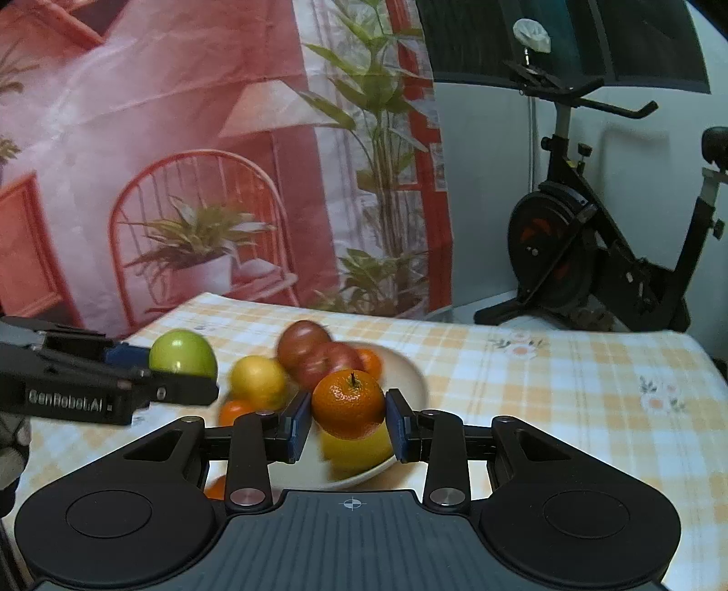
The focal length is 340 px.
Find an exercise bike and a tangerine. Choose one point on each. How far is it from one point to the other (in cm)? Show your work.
Exercise bike: pixel (559, 261), depth ≈ 105.4 cm
Tangerine: pixel (347, 401), depth ≈ 12.9 cm
Offset in the image plane ≈ 80.8 cm
Depth offset = 105.4 - 12.9 = 92.5 cm
Straight-line distance = √(offset in the image plane² + depth offset²) = √(80.8² + 92.5²) = 122.8 cm
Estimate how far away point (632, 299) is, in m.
0.776
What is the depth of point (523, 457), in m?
0.067
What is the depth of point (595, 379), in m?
0.275
